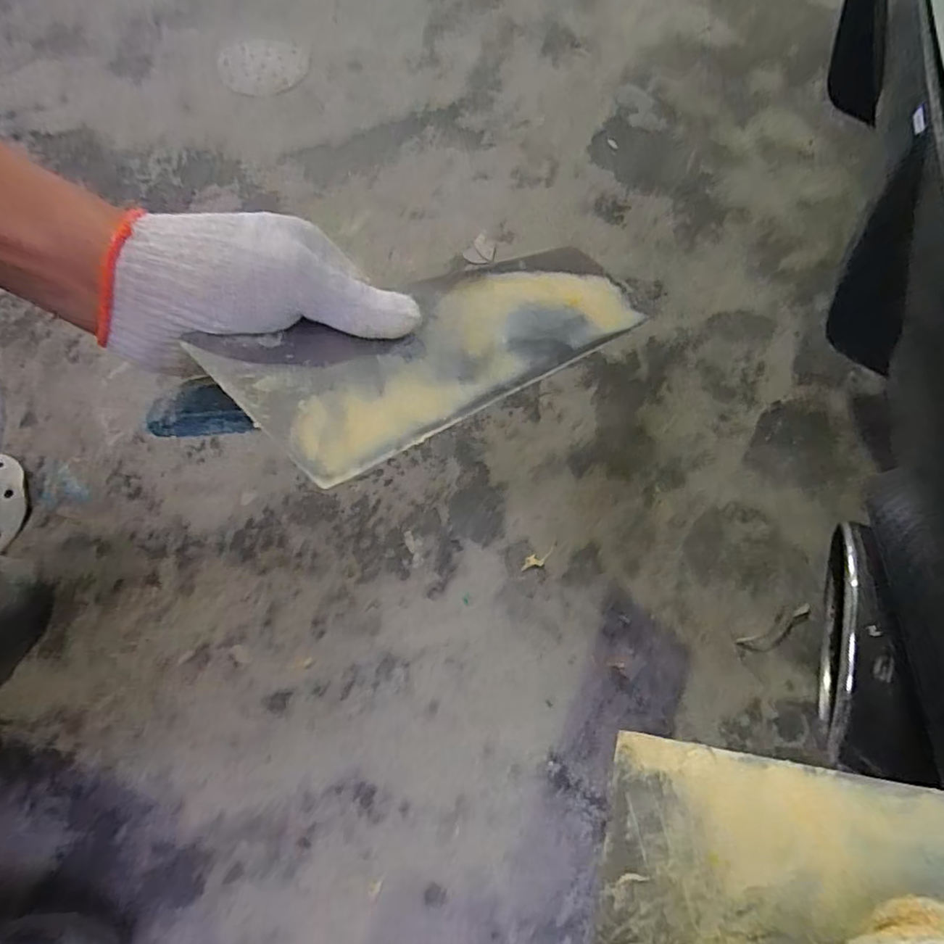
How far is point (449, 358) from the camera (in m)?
0.335
